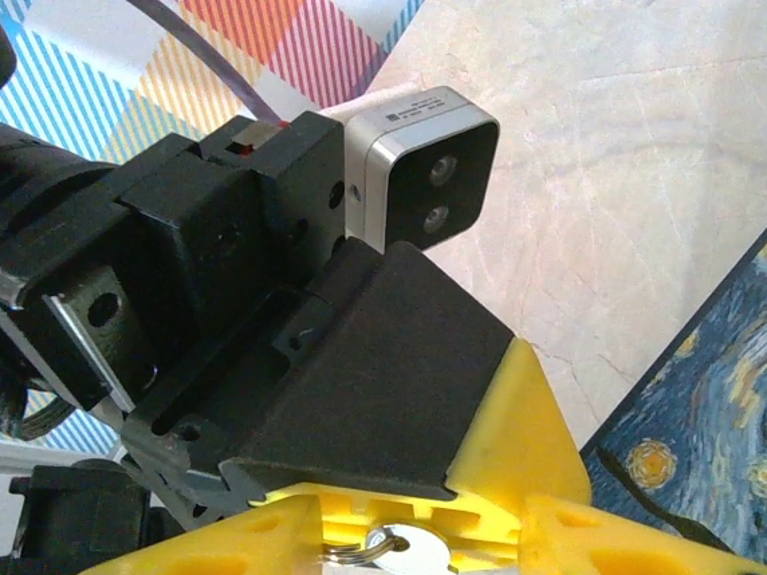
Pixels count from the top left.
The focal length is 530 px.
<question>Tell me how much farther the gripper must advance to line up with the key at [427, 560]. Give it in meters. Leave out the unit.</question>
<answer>0.005</answer>
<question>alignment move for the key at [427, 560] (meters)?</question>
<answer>0.002 right, then 0.016 down</answer>
